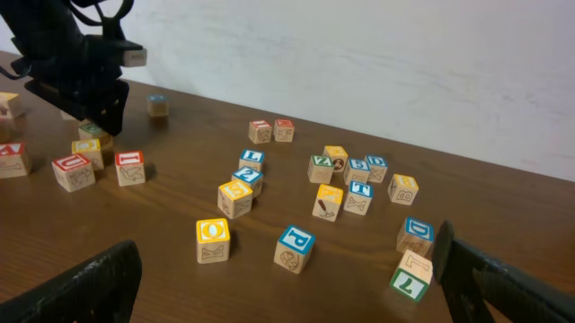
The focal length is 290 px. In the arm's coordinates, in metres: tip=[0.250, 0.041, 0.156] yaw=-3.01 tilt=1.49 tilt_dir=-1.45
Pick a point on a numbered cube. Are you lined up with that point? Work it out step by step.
Numbered cube: pixel (296, 240)
Where the gripper would land, going straight down: below the picture
Gap right in the picture ≈ 0.028 m
Gap up in the picture ≈ 0.143 m
Picture right, in the arm's axes = (cos(yaw), sin(yaw)) = (cos(-3.01), sin(-3.01)) = (-0.991, -0.131)
Picture up, in the arm's axes = (-sin(yaw), cos(yaw)) = (0.131, -0.991)
Move = gap right × picture right + gap up × picture up = 0.028 × (-0.991, -0.131) + 0.143 × (0.131, -0.991) = (-0.009, -0.145) m
New position = tip + move = (0.250, 0.041) + (-0.009, -0.145) = (0.241, -0.104) m
Length of the move = √((-0.009)² + (-0.145)²) = 0.145 m
Lined up (within 0.02 m)? 0.145 ≥ 0.02, so no
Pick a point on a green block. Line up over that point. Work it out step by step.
Green block: pixel (406, 283)
Where the gripper would land, going straight down: below the picture
Gap right in the picture ≈ 0.139 m
Gap up in the picture ≈ 0.124 m
Picture right, in the arm's axes = (cos(yaw), sin(yaw)) = (cos(-3.01), sin(-3.01)) = (-0.991, -0.131)
Picture up, in the arm's axes = (-sin(yaw), cos(yaw)) = (0.131, -0.991)
Move = gap right × picture right + gap up × picture up = 0.139 × (-0.991, -0.131) + 0.124 × (0.131, -0.991) = (-0.122, -0.141) m
New position = tip + move = (0.250, 0.041) + (-0.122, -0.141) = (0.128, -0.100) m
Length of the move = √((-0.122)² + (-0.141)²) = 0.186 m
Lined up before the move (within 0.02 m)? 0.186 ≥ 0.02, so no
